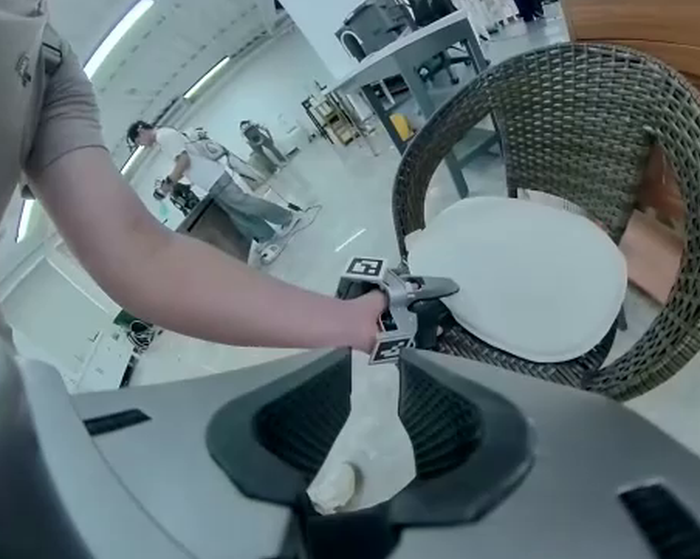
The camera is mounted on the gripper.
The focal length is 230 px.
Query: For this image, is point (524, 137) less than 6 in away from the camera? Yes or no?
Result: no
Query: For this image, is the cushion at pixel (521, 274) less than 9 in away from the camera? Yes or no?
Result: no
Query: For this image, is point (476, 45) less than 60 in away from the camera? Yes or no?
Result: yes
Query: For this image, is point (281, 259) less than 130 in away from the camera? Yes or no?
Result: yes
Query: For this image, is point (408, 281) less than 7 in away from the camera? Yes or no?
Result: no
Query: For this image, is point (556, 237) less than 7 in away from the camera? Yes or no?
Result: no
